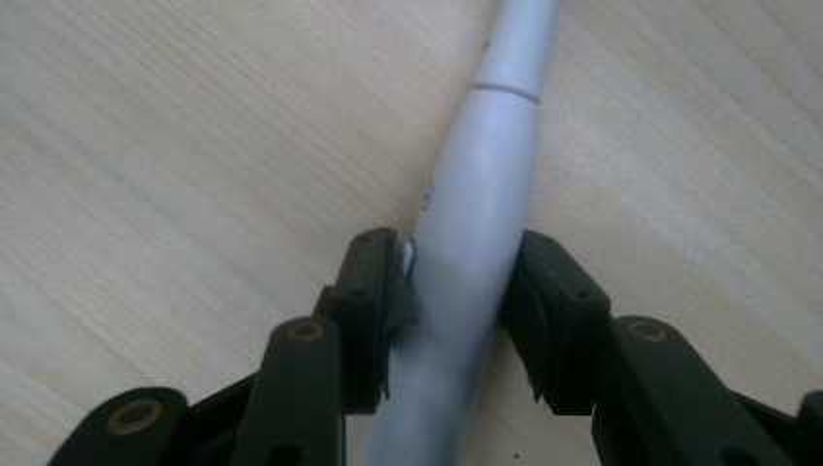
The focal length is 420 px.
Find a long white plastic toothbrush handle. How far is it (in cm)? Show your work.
Location: (480, 212)
Edges: (418, 222), (517, 248)
Size in the image = sqrt((517 - 418)**2 + (248 - 222)**2) = 102 px
True size ~ 2.1 cm
Distance from the camera = focal length * true size / size in the image = 420 * 2.1 / 102 = 8.6 cm
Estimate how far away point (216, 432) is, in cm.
6.4
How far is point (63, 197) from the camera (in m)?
0.118
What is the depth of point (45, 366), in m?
0.125
